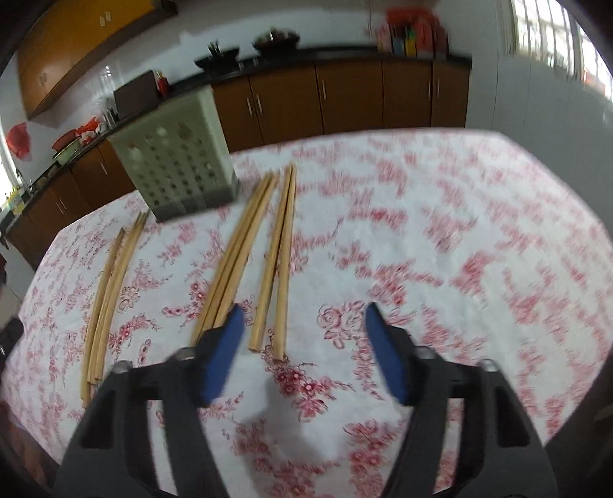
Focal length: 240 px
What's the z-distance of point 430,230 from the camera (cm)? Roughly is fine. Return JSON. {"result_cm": 21}
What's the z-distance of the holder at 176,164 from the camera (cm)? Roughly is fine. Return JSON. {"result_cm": 23}
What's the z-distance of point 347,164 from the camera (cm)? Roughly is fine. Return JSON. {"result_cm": 31}
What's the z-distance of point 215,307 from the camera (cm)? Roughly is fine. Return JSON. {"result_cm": 18}
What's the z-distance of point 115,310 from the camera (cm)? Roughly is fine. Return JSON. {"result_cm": 19}
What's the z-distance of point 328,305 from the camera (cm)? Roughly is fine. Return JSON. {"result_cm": 17}
